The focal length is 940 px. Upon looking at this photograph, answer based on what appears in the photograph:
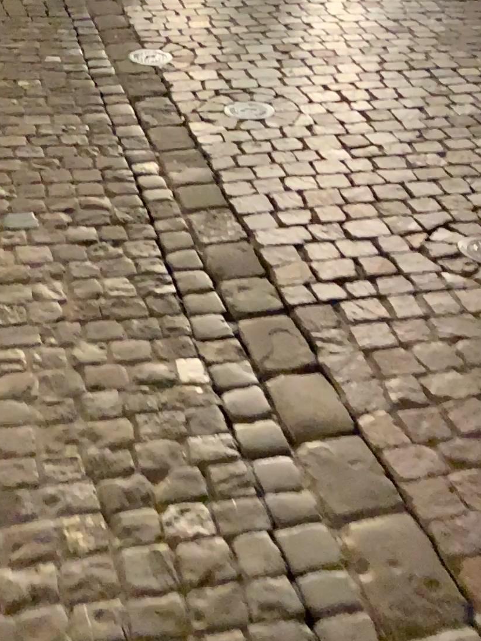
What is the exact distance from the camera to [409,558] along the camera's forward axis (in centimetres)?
166

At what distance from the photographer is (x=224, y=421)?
6.47 feet

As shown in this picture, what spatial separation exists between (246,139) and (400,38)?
4.91ft

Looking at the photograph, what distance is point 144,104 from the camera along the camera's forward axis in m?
3.58

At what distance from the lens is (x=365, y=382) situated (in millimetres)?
2114

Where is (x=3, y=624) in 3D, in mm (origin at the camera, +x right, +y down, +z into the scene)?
(-380, 488, 1475)

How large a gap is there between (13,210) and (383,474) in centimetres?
146

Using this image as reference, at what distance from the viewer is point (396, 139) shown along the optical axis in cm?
338

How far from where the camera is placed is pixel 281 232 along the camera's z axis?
8.95 feet

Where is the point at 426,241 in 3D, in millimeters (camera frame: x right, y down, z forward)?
(535, -227, 2712)

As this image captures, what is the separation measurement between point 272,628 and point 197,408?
61 cm

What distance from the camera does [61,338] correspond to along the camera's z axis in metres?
2.19

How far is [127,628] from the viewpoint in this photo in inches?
58.5

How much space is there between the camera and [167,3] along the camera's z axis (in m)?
4.77

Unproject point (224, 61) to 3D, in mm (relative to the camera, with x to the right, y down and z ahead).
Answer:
(-70, -1112, 4064)

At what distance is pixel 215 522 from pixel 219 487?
97mm

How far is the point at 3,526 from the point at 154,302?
0.85 metres
